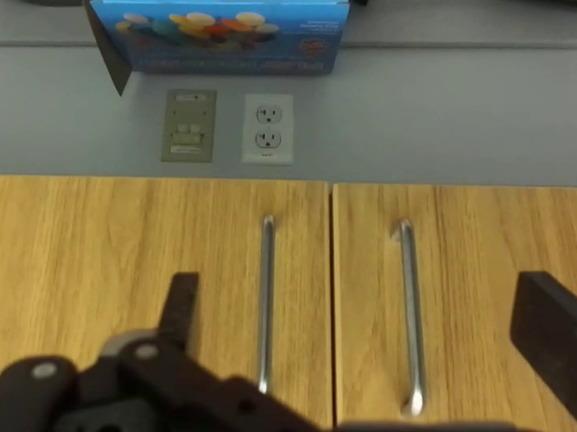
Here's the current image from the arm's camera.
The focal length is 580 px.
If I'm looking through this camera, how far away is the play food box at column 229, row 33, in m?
0.707 meters
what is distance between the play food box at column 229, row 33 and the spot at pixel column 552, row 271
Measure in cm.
48.9 centimeters
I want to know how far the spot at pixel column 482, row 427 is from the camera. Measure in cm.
10.0 centimeters
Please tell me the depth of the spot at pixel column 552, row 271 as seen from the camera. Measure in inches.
14.1 inches
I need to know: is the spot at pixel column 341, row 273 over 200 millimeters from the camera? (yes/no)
Yes
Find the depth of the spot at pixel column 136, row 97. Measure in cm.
83.6 centimeters
